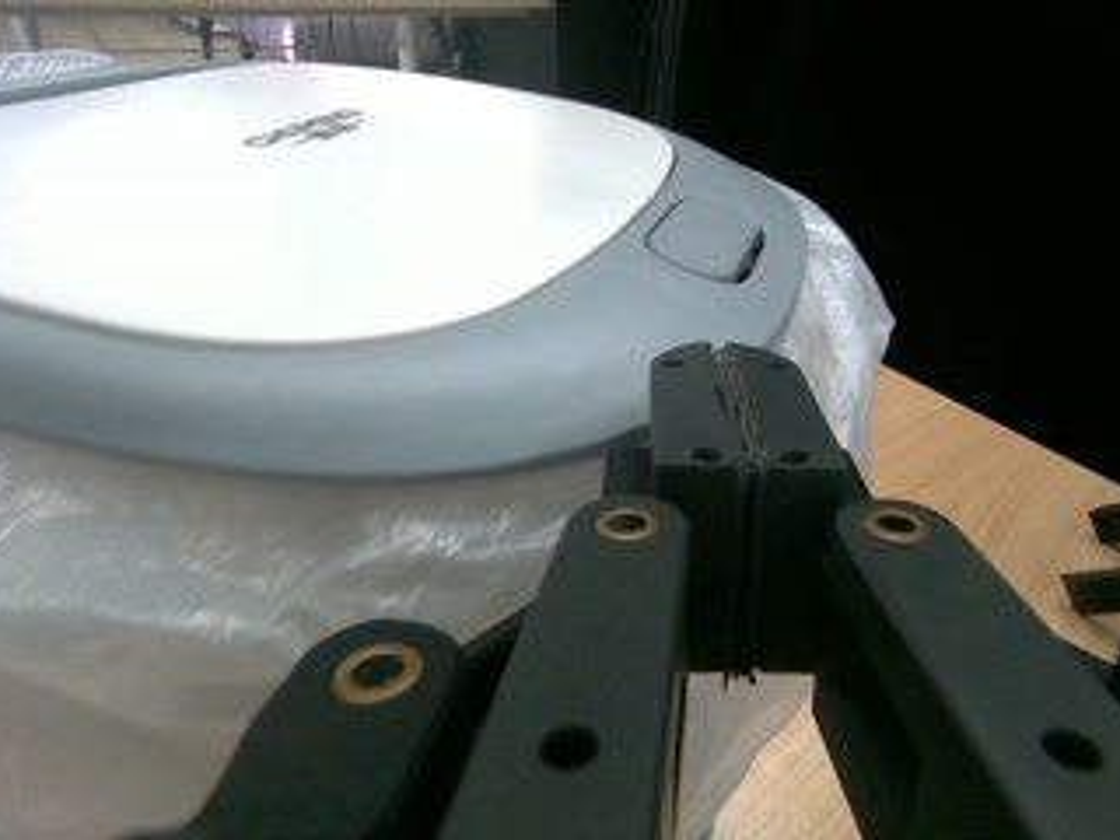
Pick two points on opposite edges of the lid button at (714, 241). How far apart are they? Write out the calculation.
Real size ≈ 2.0 cm
Edge pixels: (662, 220), (753, 257)
Size in the image = sqrt((753 - 662)^2 + (257 - 220)^2) = 98 px
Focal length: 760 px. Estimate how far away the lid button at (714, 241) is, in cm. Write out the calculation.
Depth = focal length * real size / size in the image = 760 * 2.0 / 98 = 15.5 cm
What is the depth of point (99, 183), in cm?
13.4
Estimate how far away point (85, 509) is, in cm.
9.4
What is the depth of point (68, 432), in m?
0.092
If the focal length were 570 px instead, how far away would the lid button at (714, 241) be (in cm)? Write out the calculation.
Depth = focal length * real size / size in the image = 570 * 2.0 / 98 = 11.6 cm
